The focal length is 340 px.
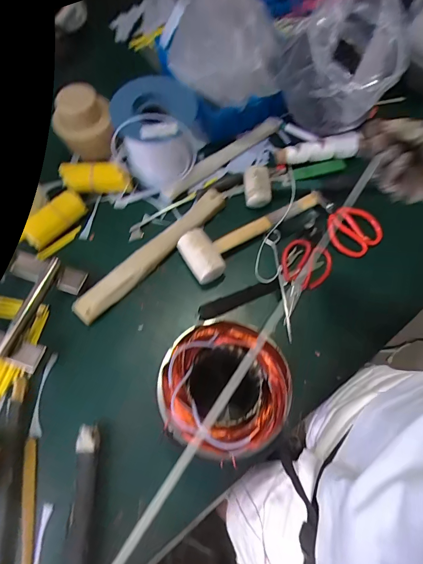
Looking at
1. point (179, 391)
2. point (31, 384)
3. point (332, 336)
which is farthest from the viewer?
point (332, 336)

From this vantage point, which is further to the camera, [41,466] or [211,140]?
[211,140]

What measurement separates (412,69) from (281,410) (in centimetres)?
71.6

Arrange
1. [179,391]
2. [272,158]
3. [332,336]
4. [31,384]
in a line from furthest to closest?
[272,158] → [332,336] → [31,384] → [179,391]

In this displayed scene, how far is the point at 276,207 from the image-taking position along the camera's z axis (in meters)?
0.665

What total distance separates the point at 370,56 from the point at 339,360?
58.5cm

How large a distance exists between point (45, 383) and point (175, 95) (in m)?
0.532

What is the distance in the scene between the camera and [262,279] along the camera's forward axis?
1.996 feet

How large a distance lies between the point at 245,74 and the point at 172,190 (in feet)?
0.827

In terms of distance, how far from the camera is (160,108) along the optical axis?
0.610 meters

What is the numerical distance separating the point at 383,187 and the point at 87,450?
510 millimetres

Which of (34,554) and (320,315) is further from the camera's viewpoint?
(320,315)

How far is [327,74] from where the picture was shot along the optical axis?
1.761ft

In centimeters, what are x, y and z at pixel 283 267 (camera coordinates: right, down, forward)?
(13.0, -2.5, 61.9)

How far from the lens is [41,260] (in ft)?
1.981

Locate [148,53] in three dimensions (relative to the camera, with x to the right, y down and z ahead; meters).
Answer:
(-0.154, -0.561, 0.847)

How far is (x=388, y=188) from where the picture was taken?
0.365 m

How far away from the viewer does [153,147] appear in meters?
0.603

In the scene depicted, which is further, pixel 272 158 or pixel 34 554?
pixel 272 158

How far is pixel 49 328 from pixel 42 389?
3.91 inches

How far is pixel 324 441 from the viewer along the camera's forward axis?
41.9 centimetres

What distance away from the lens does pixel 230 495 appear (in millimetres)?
508

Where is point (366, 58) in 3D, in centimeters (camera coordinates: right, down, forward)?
(29.7, -42.7, 65.9)
